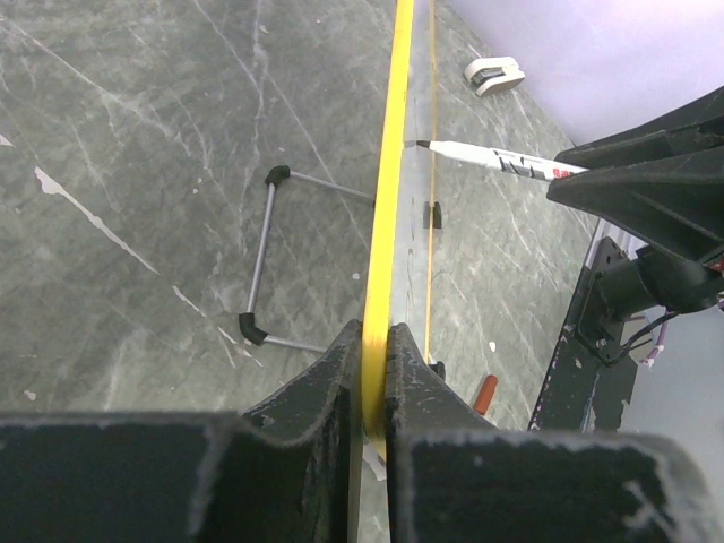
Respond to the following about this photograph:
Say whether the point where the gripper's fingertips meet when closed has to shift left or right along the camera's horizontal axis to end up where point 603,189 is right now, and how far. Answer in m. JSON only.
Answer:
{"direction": "right", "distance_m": 0.107}

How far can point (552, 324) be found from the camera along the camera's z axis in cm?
54.0

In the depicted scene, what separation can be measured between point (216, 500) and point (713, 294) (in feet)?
1.91

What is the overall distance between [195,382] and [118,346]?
5.1 cm

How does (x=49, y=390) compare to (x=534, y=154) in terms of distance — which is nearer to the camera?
(x=49, y=390)

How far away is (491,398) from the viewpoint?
44.8 centimetres

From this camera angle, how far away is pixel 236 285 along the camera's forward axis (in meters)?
0.37

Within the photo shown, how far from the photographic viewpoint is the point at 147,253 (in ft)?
1.13

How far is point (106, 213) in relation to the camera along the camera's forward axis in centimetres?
34.0

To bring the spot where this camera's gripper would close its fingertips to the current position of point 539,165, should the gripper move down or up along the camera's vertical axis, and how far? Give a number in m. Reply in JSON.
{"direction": "up", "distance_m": 0.069}

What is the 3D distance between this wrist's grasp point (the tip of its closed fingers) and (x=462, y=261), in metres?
0.37

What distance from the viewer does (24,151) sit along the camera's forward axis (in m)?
0.33

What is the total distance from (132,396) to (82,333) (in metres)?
0.05

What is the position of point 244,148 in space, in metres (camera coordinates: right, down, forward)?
(-0.097, -0.103, 0.417)

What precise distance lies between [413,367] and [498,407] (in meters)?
0.39

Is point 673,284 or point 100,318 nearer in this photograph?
point 100,318

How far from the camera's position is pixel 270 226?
40.1cm

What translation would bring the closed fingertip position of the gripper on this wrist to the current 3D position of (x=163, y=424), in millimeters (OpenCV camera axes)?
(-20, -7, -113)

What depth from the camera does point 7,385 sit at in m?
0.28

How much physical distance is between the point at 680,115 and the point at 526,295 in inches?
13.72

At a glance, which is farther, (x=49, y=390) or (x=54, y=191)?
(x=54, y=191)

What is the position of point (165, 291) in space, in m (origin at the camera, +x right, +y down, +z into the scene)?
(-0.132, 0.014, 0.340)

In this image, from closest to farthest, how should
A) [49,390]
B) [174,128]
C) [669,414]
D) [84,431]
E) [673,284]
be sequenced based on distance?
1. [84,431]
2. [49,390]
3. [174,128]
4. [673,284]
5. [669,414]

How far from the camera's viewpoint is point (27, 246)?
310 millimetres

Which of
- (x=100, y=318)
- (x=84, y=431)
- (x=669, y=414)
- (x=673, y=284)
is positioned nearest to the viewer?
(x=84, y=431)

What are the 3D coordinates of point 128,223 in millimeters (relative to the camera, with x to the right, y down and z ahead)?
(-158, -33, 344)

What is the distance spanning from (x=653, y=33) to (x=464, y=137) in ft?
1.07
